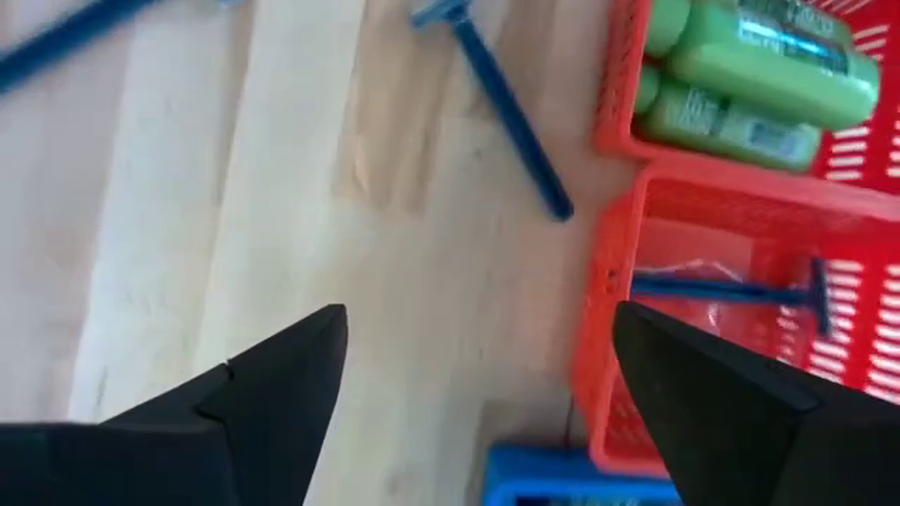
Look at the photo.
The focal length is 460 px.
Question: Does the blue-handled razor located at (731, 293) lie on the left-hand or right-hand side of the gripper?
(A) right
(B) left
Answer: (A) right

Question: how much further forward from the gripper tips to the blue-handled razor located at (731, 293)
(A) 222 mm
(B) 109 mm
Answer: (B) 109 mm

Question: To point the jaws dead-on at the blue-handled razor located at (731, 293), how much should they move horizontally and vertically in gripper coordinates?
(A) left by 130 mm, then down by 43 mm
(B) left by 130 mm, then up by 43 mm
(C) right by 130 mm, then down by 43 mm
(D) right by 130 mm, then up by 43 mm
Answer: (C) right by 130 mm, then down by 43 mm

